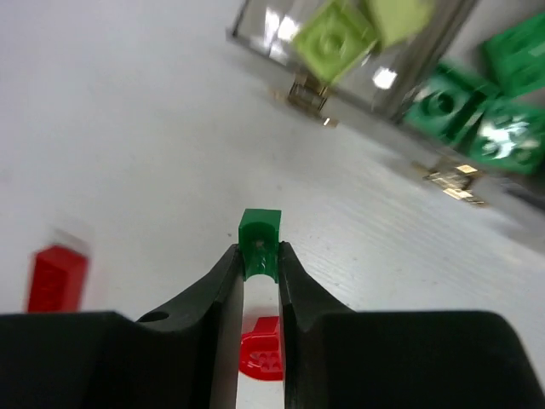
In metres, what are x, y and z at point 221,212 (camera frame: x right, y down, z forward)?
(-0.036, 0.004, 0.229)

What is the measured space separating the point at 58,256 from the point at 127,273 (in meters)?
0.05

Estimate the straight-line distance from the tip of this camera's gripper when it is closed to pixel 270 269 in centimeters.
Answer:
1.0

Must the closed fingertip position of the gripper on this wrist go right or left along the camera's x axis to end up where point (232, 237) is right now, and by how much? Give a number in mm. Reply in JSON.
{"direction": "left", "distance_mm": 23}

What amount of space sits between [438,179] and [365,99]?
0.07 meters

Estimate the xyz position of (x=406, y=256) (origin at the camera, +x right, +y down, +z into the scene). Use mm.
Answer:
(84, 31, 212)

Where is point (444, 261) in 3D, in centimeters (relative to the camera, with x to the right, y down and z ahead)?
(10.7, 3.4, 20.9)

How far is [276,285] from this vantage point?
236 mm

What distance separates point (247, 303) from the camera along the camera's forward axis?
24.3cm

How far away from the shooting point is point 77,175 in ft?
0.80

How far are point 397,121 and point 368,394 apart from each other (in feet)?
0.42

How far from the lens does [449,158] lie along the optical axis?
0.515ft

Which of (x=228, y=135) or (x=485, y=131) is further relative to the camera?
(x=228, y=135)

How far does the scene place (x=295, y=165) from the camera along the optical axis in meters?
0.21

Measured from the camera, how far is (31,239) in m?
0.27

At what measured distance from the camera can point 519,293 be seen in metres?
0.20

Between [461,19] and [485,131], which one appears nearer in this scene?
[461,19]

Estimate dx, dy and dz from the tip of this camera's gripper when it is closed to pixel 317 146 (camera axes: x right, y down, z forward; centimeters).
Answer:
(3.1, -5.6, 5.7)

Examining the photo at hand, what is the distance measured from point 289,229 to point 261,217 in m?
0.08

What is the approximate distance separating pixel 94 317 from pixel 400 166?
0.19m

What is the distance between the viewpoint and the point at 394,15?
15.2 cm

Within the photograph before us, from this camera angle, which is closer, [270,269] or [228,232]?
[270,269]

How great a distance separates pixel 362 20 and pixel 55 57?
7.86 inches

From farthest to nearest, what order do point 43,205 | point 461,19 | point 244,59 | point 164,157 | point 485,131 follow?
1. point 43,205
2. point 164,157
3. point 244,59
4. point 485,131
5. point 461,19

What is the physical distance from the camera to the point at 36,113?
23.7 centimetres

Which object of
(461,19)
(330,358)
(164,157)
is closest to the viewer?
(330,358)

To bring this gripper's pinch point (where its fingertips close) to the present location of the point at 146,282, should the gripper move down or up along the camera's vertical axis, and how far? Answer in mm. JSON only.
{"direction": "down", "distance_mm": 38}
